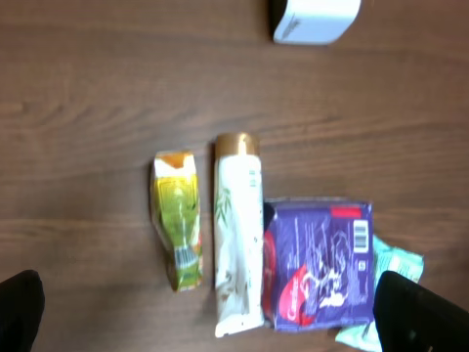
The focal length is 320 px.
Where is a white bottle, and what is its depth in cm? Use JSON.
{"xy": [237, 211], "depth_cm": 31.8}
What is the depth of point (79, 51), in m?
0.350
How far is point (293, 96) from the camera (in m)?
0.396
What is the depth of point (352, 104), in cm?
41.1
